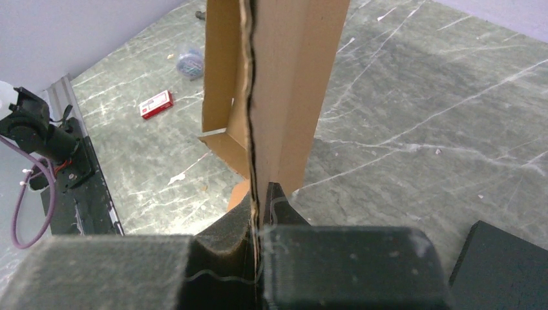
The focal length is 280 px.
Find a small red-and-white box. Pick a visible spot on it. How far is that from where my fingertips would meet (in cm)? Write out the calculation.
Where the fingertips would meet: pixel (268, 189), depth: about 14.9 cm
Small red-and-white box: pixel (160, 101), depth: about 58.1 cm
Forward = object depth - fingertip depth = 58.1 - 14.9 = 43.2 cm
Right of the fingertips: about -24.1 cm
Down from the fingertips: about -12.7 cm
Straight-line distance = sqrt(forward^2 + right^2 + down^2) = sqrt(43.2^2 + (-24.1)^2 + (-12.7)^2) = 51.1 cm
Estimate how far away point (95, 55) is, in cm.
76.8
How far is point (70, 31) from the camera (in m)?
0.700
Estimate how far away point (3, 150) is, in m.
0.667
